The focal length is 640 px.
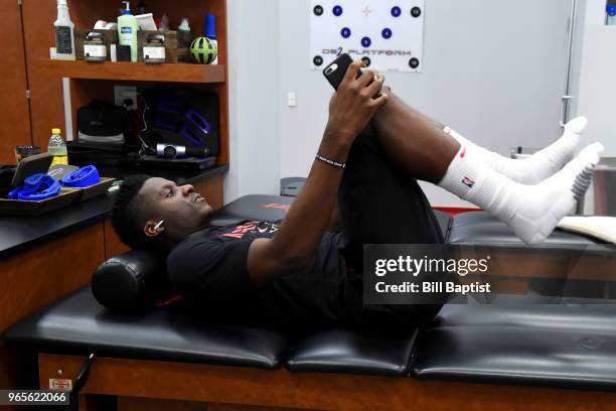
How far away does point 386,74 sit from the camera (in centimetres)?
516

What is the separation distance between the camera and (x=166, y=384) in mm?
1501

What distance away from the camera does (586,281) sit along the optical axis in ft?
6.59

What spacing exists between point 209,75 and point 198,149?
373mm

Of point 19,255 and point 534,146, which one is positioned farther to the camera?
point 534,146

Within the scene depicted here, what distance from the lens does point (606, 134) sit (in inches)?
126

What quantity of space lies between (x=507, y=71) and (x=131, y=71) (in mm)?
3296

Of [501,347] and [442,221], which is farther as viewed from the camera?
[442,221]

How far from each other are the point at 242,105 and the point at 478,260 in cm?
158

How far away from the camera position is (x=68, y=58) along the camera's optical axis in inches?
107

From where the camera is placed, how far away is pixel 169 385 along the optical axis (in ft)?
4.92

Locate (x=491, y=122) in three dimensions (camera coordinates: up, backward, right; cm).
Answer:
(66, -505, 145)

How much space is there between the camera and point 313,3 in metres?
5.14

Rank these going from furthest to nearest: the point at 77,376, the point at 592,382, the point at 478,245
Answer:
1. the point at 478,245
2. the point at 77,376
3. the point at 592,382

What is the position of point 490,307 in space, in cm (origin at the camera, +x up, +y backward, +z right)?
(-27, -171, 49)

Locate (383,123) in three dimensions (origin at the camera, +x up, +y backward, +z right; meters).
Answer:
(0.18, -1.42, 0.17)

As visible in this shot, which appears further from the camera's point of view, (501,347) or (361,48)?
(361,48)

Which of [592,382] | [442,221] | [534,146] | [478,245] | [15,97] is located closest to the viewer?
[592,382]

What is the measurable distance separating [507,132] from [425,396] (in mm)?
4014

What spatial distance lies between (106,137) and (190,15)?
68 centimetres

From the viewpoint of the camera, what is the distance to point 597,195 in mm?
2904

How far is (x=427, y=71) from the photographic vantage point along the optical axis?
16.6 feet

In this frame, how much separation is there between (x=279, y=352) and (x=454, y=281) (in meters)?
0.44
